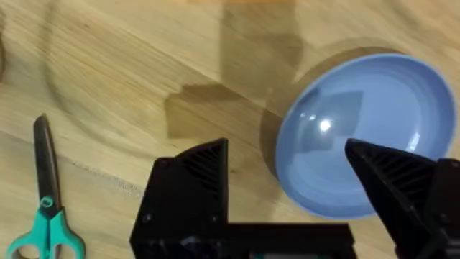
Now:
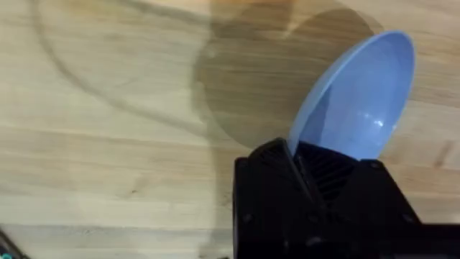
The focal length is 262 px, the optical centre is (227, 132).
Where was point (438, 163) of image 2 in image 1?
out of view
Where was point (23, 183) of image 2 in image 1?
[123, 117]
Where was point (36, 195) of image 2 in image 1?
[127, 136]
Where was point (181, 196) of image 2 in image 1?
[274, 194]
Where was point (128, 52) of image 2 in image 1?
[327, 16]
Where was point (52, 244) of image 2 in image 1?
[103, 203]
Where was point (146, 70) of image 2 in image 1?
[330, 43]
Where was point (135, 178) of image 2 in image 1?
[243, 156]
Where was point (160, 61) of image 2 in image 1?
[349, 39]
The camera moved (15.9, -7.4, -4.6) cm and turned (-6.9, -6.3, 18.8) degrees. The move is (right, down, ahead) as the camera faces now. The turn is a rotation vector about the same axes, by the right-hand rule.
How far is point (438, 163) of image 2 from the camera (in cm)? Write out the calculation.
Same point in image 1: out of view, so can't triangulate
Depth ≈ 37.0 cm
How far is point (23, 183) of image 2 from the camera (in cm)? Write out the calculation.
Same point in image 1: (123, 117)
Lens distortion: small
Without the rotation = (123, 117) rotated by (6.9, 6.3, -18.8) degrees = (150, 116)
Parallax in x = 150 - 23 = 127 px
Pixels from centre = 150 - 227 = -77 px
Depth = (focal length · move right - pixels from centre · move ahead) / parallax = (262 · 15.9 - (-77) · (-4.6)) / 127 = (4165.8 - 354.2) / 127 = 3811.6 / 127 = 30.0 cm
